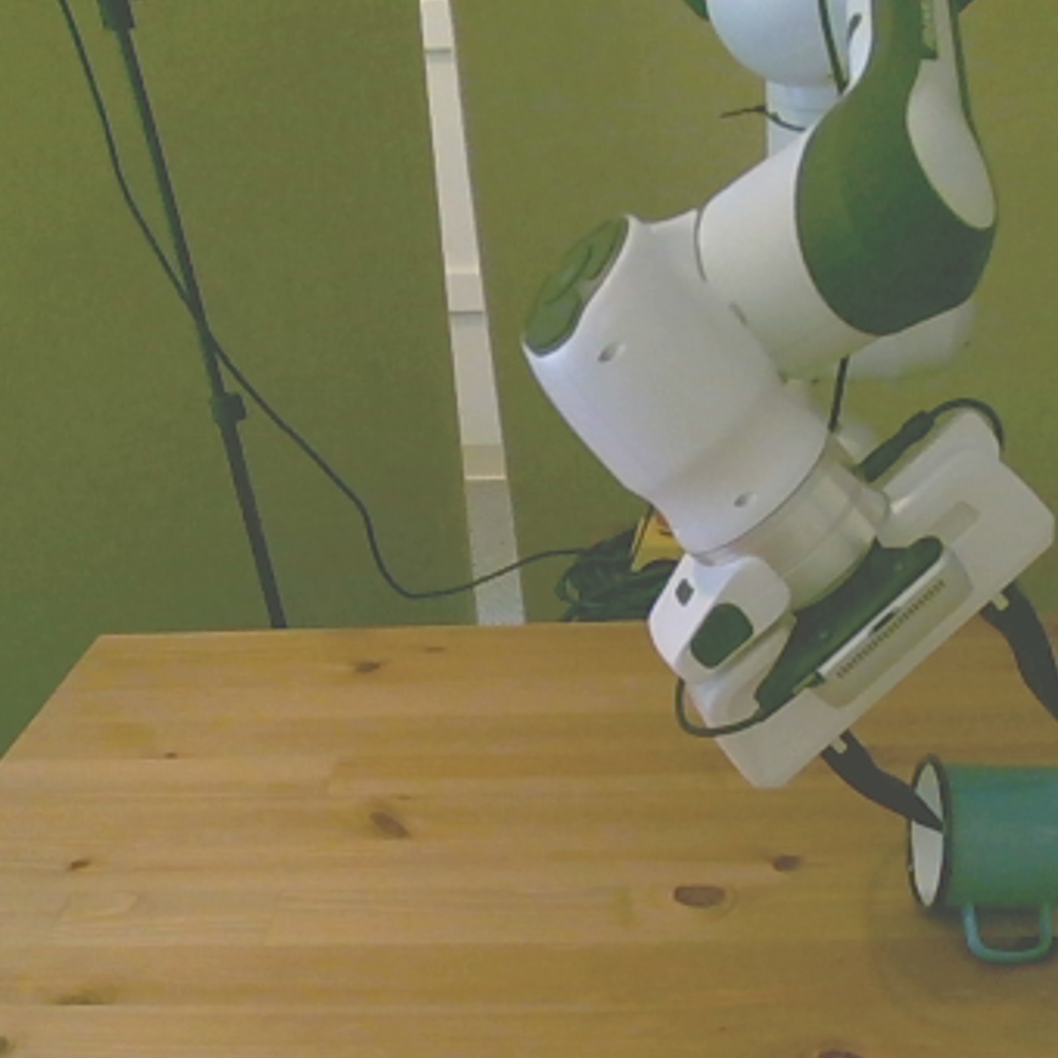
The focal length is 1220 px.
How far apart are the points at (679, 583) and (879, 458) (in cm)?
11.3
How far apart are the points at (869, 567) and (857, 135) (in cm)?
18.6
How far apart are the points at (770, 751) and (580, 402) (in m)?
0.201
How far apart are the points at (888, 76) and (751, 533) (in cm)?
19.8
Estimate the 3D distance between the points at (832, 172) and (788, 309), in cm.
6.1
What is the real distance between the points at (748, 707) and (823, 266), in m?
0.208
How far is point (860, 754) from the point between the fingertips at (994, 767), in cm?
8.5
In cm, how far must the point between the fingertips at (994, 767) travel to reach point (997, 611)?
9.6
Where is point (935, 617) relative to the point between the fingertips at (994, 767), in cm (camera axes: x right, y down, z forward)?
-4.8, -7.7, -6.4
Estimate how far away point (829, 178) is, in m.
0.502
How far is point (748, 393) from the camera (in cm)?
52.3
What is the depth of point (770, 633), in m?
0.580
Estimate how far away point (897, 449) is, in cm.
57.9
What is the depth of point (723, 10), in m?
0.669
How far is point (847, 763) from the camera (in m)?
0.637
